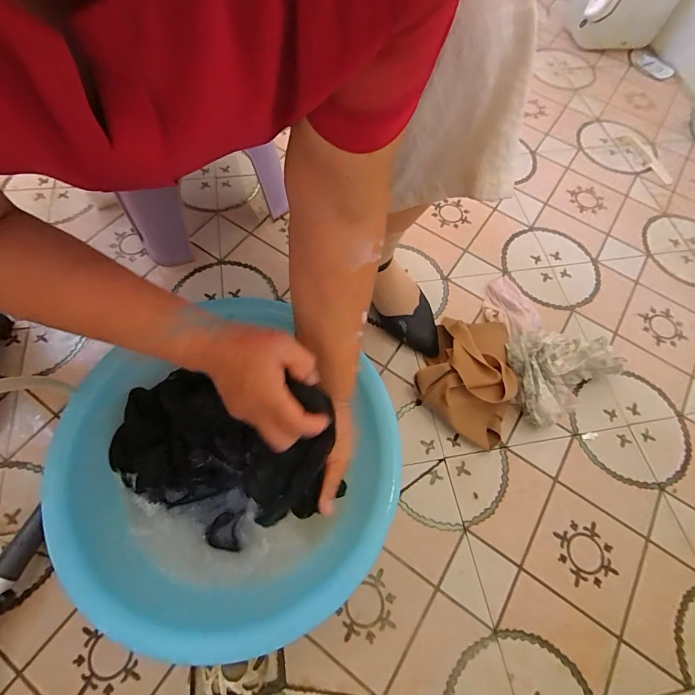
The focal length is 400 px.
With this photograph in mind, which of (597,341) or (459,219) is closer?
(597,341)

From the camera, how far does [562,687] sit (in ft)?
1.547

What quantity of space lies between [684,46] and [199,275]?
1.338m

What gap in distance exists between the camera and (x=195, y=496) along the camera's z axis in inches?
19.28

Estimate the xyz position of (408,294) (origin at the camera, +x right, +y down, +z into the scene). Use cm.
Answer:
(9.7, -8.6, 64.1)

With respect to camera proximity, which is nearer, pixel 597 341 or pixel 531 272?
pixel 597 341

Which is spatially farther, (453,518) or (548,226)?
(548,226)

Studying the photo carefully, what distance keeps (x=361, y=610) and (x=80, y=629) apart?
328 mm

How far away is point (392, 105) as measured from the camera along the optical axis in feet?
0.789

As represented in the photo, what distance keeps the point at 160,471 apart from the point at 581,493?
0.563m

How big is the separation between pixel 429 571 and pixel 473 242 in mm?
551

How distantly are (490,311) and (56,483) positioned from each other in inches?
25.34

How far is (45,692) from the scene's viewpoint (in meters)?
0.428

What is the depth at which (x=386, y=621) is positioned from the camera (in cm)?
49.1

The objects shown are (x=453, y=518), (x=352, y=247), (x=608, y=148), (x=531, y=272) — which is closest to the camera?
(x=352, y=247)

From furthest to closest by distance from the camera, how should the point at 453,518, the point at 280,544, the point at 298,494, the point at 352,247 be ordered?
the point at 453,518 → the point at 280,544 → the point at 298,494 → the point at 352,247

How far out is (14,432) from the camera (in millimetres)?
542

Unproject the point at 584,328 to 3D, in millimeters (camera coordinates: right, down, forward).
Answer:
(399, -34, 683)

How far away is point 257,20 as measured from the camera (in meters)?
0.178

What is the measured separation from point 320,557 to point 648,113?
3.910 feet

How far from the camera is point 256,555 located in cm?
46.0

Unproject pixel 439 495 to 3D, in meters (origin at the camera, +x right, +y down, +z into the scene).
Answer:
(0.126, 0.203, 0.557)

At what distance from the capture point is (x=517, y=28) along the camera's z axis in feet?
0.884
